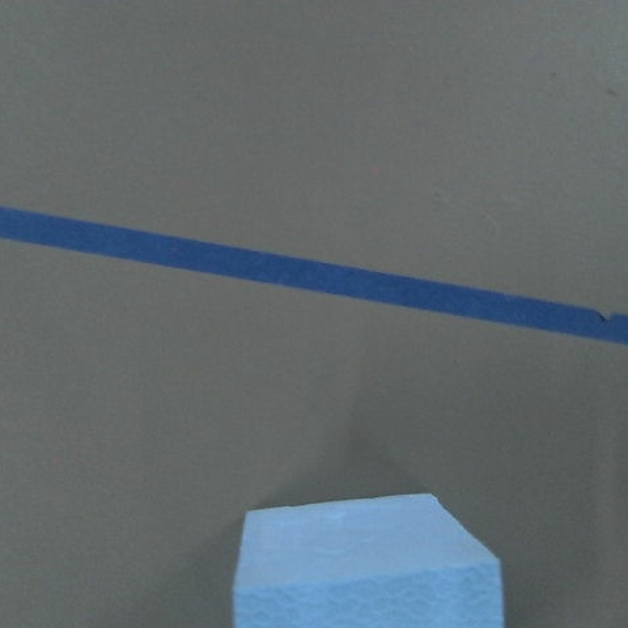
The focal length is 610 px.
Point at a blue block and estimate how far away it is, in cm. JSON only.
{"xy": [385, 561], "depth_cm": 13.6}
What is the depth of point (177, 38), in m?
0.20
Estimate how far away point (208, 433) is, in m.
0.19
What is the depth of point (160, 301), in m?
0.20
